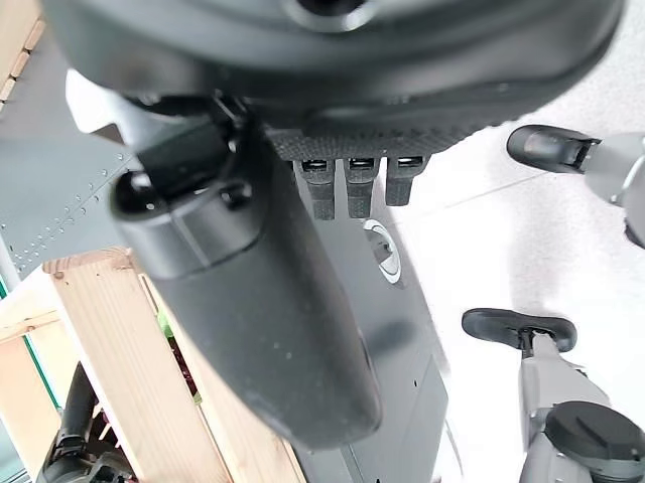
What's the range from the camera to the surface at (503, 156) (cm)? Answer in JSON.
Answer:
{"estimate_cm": 54.0}
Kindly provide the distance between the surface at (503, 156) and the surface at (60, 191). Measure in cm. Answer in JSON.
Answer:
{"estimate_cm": 68.2}
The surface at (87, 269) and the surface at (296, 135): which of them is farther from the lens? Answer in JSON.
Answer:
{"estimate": "surface at (87, 269)"}
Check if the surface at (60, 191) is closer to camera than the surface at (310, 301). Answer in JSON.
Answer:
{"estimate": false}
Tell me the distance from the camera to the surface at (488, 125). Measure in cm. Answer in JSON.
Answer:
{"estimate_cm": 6.4}
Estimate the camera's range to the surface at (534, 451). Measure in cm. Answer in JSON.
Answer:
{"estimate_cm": 31.2}
